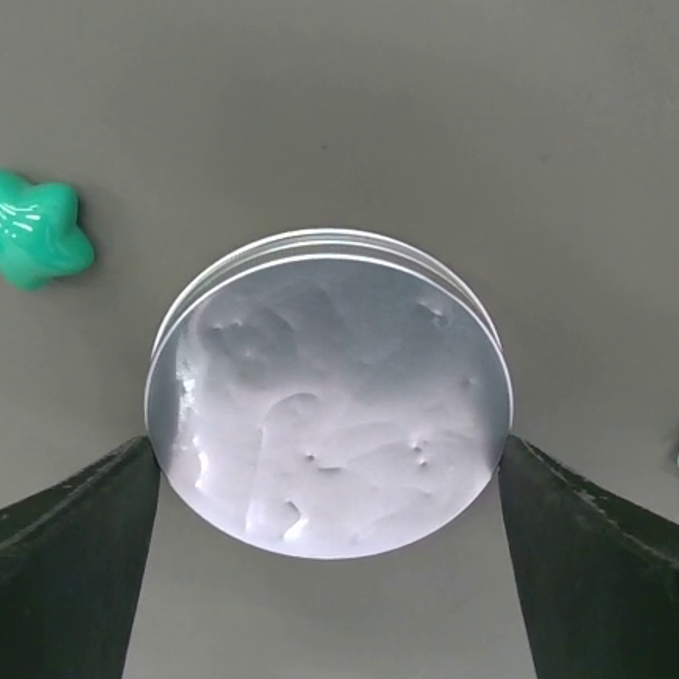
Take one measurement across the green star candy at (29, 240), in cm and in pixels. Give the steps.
Real span ≈ 2.2 cm
Edge pixels: (19, 288), (42, 182)
Span in the image = sqrt((42 - 19)^2 + (288 - 182)^2) = 108 px
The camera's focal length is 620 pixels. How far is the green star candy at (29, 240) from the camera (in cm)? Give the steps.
Depth = focal length * real span / span in the image = 620 * 2.2 / 108 = 12.6 cm
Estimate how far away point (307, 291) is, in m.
0.12
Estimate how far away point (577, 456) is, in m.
0.16
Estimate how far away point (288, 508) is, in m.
0.14
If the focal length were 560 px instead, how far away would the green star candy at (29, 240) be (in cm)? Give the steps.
Depth = focal length * real span / span in the image = 560 * 2.2 / 108 = 11.4 cm
